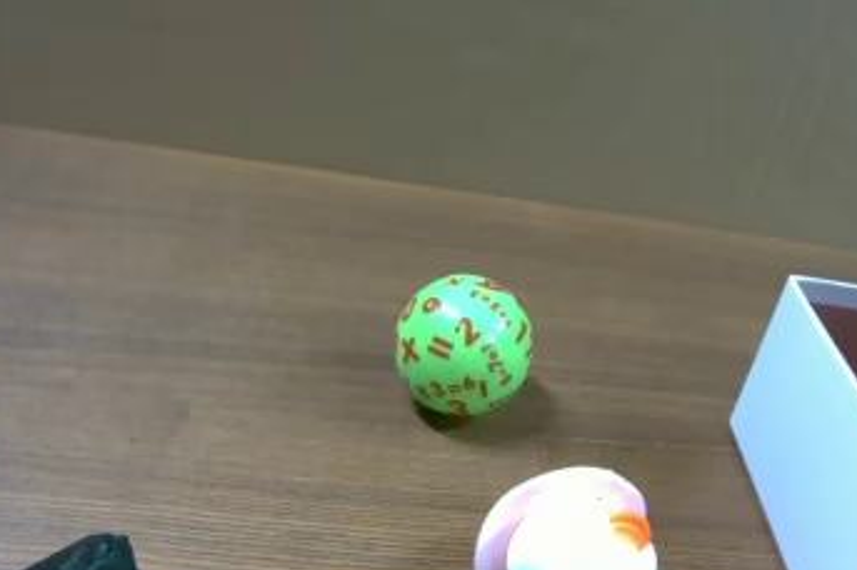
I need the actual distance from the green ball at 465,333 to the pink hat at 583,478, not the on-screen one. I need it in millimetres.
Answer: 88 millimetres.
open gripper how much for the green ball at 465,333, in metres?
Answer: 0.060 metres.
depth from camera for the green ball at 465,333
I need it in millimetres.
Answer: 352 millimetres.
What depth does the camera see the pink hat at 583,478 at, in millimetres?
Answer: 296 millimetres.
